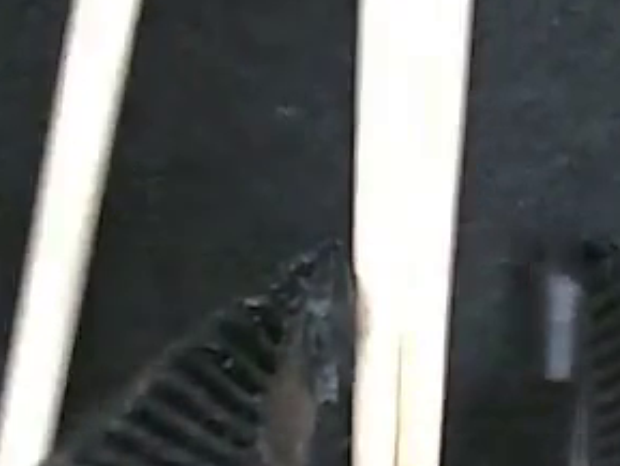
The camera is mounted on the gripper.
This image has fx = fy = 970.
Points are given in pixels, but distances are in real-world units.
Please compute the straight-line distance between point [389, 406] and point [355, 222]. 2.6 cm
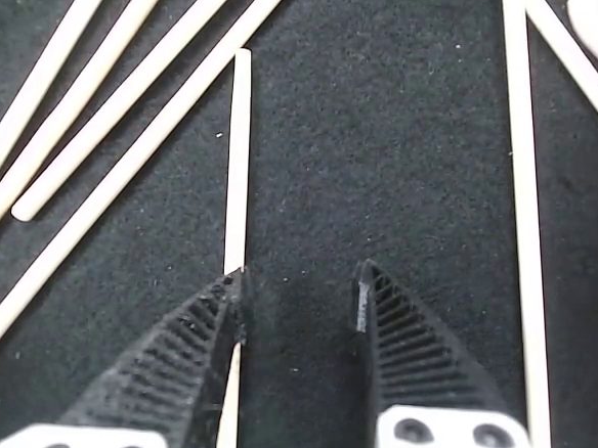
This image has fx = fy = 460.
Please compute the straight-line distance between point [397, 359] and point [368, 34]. 10.0 cm
